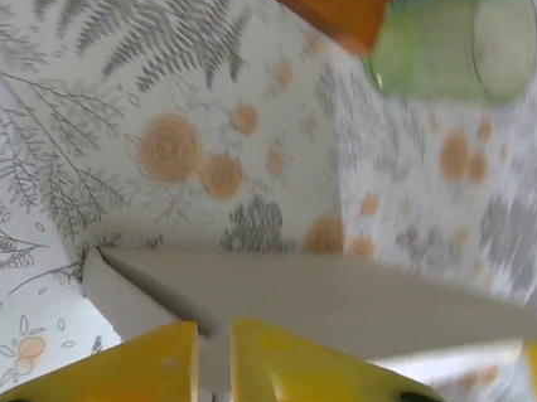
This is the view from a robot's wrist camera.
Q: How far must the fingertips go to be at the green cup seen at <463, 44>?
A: 270 millimeters
